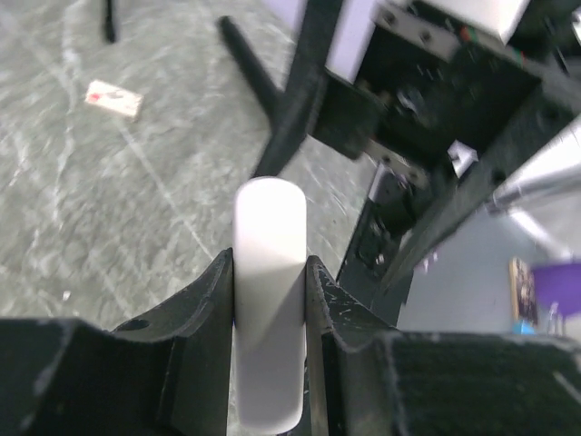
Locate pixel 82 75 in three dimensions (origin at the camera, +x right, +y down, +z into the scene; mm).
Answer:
(-244, -170, 414)

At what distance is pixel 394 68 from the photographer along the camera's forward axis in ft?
0.65

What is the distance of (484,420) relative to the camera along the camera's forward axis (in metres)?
0.03

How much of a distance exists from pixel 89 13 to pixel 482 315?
0.77 m

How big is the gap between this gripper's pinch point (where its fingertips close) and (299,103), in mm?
92

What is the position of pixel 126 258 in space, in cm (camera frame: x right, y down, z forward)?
(-16.7, 3.9, 36.4)

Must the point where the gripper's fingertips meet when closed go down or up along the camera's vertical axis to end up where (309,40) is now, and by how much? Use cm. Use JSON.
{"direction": "up", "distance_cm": 11.1}

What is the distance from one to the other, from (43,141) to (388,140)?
34.7 cm

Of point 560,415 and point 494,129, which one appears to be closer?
point 560,415

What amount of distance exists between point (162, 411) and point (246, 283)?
0.07 m

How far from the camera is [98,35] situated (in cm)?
44.4

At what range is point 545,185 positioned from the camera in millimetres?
691

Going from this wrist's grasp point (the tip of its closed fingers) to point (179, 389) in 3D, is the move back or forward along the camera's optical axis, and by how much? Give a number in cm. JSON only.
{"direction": "back", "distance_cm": 9.0}

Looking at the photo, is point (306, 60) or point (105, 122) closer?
point (306, 60)

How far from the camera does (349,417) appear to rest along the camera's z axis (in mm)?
51

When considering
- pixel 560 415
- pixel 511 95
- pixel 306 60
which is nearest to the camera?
pixel 560 415

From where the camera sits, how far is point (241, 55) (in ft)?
1.76

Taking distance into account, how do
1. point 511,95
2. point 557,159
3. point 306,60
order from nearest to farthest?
point 511,95
point 306,60
point 557,159

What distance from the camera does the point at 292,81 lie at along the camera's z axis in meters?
0.19

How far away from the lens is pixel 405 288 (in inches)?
21.91

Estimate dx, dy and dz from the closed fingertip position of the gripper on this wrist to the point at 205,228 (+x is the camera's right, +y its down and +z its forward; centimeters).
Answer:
(-9.3, -0.8, 27.3)

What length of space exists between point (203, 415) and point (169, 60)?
0.51 meters

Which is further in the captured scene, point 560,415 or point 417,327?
point 417,327

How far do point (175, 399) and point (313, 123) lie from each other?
0.677 ft

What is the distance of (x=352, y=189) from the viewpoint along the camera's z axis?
58.5 cm

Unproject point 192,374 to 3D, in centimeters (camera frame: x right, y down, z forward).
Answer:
(-1.8, 2.8, 6.5)

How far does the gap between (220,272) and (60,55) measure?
1.420 ft
